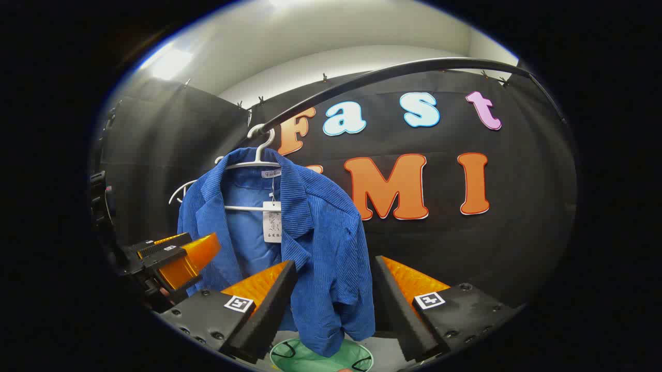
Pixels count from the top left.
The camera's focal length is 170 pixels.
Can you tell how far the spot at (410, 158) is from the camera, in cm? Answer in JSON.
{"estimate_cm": 66.5}
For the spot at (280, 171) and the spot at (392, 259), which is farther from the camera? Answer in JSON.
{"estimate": "spot at (392, 259)"}
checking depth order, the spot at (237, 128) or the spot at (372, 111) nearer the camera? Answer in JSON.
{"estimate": "spot at (372, 111)"}
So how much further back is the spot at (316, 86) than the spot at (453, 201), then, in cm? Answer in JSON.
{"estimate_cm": 31.9}
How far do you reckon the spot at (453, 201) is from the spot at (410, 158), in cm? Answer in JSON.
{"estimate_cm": 29.5}
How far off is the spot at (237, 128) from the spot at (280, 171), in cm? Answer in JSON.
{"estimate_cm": 100.8}
